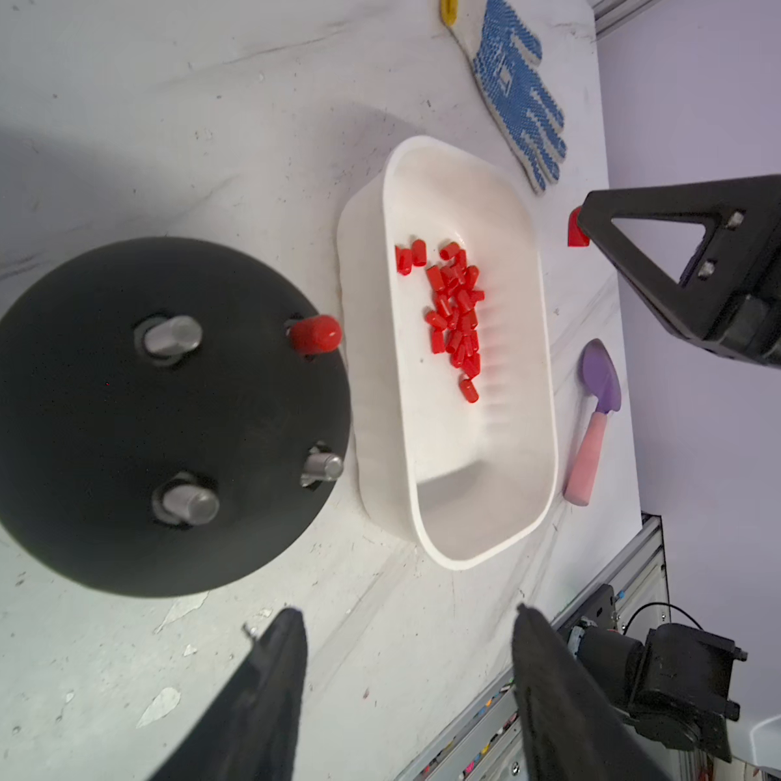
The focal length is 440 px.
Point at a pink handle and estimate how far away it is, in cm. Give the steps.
Position in the image: (580, 478)
Endpoints: (575, 504), (597, 411)
Size in pixels = sqrt((597 - 575)^2 + (504 - 411)^2) = 96 px
Real size: about 10.4 cm
Distance from the camera = focal length * real size / size in pixels = 440 * 10.4 / 96 = 47.7 cm
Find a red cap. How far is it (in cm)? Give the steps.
Position in the image: (316, 334)
Endpoints: (291, 341), (341, 329)
Size in pixels = sqrt((341 - 291)^2 + (341 - 329)^2) = 51 px
Real size: about 1.6 cm
Distance from the camera = focal length * real size / size in pixels = 440 * 1.6 / 51 = 13.8 cm
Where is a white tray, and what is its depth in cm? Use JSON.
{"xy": [455, 462], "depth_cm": 36.1}
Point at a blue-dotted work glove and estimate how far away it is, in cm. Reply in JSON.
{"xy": [502, 50], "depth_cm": 44.0}
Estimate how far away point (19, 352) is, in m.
0.11
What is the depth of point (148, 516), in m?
0.11
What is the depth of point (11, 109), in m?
0.18
